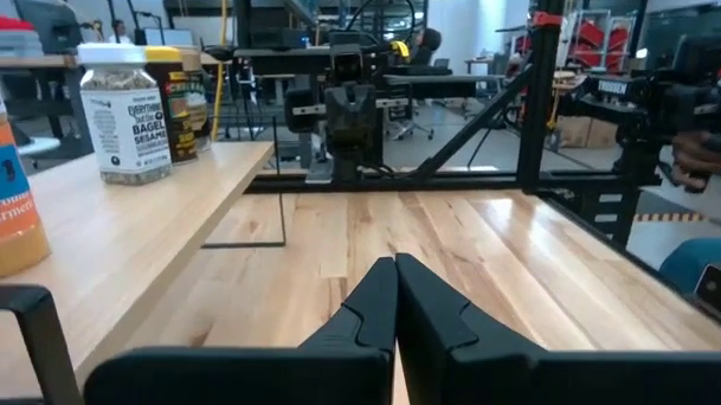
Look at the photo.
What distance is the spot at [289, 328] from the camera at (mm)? ~367 millimetres
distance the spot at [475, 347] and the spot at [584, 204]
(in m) ~0.876 metres
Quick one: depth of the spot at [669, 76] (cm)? ~66.6 centimetres
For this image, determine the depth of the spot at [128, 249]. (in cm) ~20.6 centimetres
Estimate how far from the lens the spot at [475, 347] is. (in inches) ~2.3 inches
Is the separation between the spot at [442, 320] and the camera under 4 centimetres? nope
